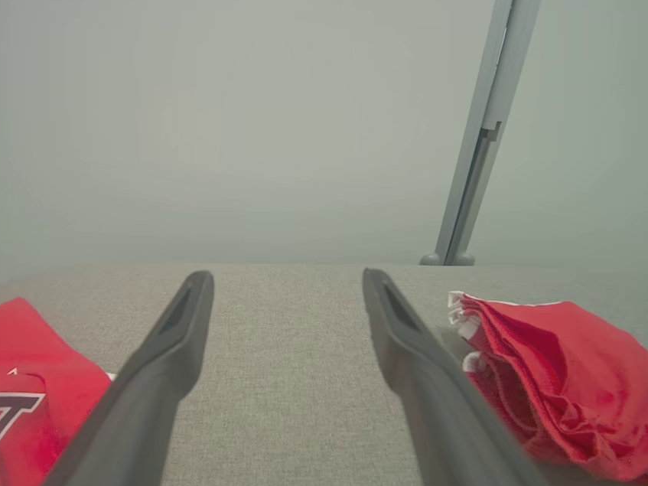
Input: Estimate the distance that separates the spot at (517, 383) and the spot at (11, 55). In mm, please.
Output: 748 mm
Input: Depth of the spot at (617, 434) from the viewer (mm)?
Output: 199 mm
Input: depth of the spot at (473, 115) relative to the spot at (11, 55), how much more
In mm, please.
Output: 161 mm
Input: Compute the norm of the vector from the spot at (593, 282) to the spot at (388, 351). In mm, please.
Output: 500 mm
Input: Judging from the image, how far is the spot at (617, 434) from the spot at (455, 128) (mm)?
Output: 574 mm
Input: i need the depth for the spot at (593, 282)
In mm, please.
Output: 473 mm
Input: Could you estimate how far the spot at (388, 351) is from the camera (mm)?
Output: 82 mm
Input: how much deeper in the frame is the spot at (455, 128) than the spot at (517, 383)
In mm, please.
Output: 436 mm
